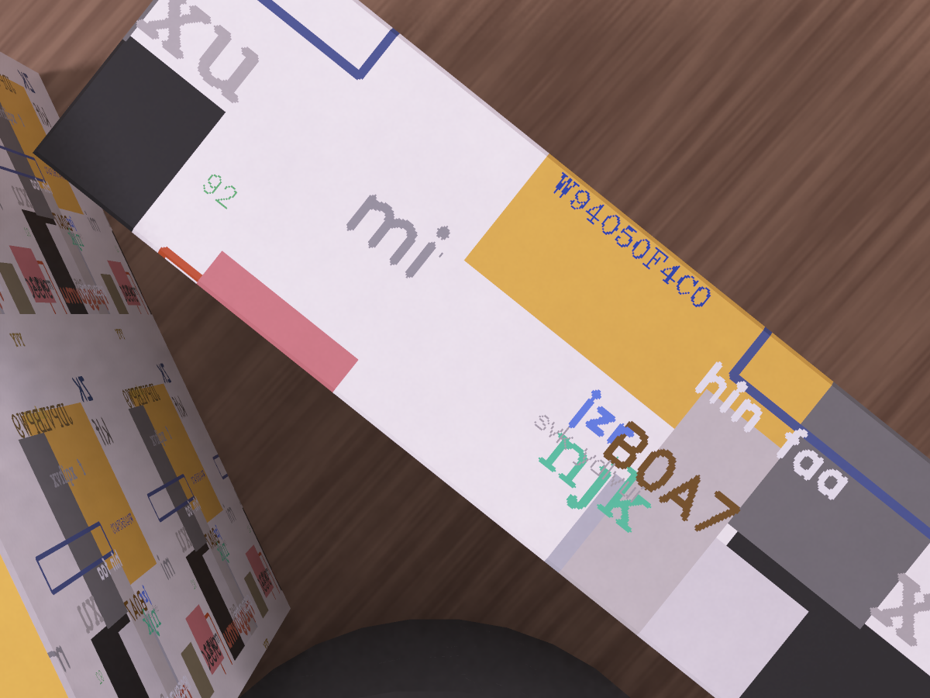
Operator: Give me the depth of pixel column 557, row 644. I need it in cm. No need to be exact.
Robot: 44 cm
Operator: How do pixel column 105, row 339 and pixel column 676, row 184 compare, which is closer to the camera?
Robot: Pixel column 105, row 339
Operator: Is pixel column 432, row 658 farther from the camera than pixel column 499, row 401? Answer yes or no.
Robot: Yes
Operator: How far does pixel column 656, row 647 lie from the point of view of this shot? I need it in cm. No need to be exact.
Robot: 28 cm
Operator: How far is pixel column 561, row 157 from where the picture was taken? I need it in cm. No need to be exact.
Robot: 44 cm
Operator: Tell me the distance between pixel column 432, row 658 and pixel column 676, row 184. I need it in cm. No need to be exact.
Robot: 15 cm
